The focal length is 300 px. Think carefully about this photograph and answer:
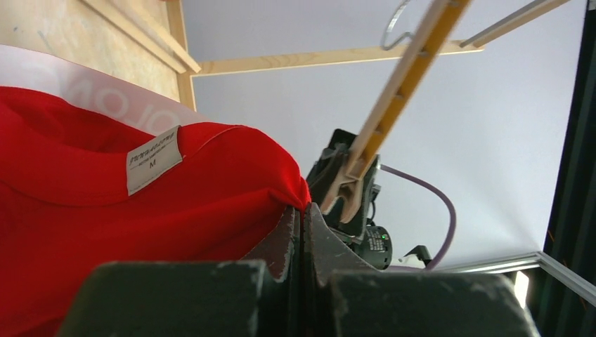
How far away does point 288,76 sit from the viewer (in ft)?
2.25

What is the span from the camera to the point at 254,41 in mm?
656

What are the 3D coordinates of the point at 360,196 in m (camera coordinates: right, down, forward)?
(0.045, 0.022, 0.241)

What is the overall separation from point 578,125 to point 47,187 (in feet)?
8.46

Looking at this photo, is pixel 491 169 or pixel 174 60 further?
pixel 491 169

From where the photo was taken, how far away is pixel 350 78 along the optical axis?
706mm

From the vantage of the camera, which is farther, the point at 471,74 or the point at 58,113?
the point at 471,74

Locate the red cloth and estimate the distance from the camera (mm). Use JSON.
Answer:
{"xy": [140, 232], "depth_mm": 147}

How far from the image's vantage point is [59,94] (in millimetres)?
206

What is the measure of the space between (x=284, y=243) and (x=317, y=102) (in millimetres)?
648

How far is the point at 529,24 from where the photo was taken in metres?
0.71

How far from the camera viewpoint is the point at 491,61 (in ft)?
2.41

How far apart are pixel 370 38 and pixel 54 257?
0.70m

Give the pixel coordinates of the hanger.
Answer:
(393, 98)

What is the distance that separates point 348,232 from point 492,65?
0.71 metres

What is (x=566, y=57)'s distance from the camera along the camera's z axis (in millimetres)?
748

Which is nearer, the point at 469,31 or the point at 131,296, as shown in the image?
the point at 131,296

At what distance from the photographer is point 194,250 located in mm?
141

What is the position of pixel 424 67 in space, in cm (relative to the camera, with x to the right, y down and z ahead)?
(6.8, -5.7, 16.9)
